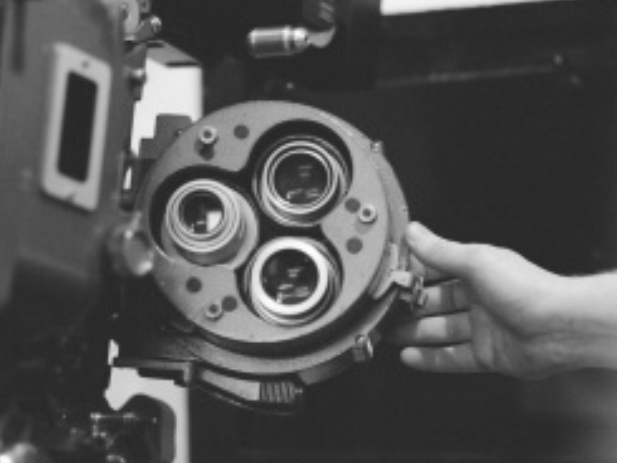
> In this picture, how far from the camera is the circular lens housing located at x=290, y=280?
1.74 m
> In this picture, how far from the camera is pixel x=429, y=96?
2.41 m
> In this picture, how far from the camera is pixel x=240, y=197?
1.74 m
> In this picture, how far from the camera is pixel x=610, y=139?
2.32 m
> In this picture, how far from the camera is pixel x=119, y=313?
1.73 m
